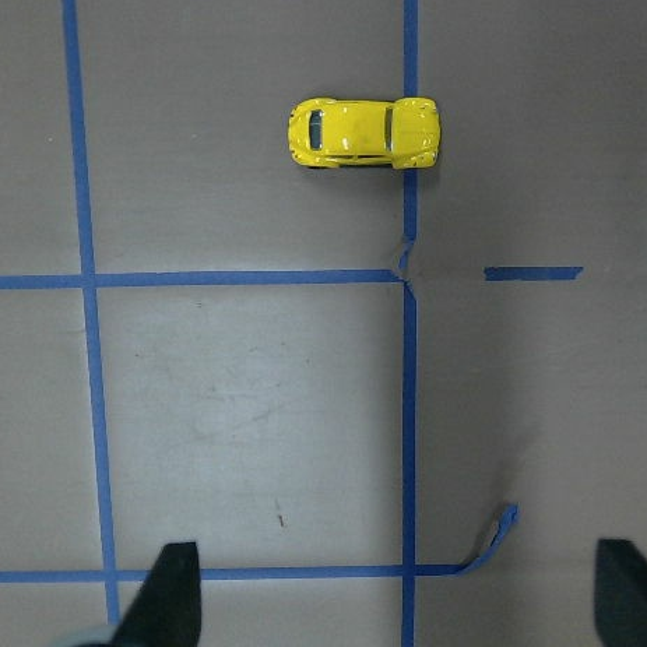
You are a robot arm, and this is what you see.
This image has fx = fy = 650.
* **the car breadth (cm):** 4.3
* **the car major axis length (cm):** 10.5
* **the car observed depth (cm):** 43.6
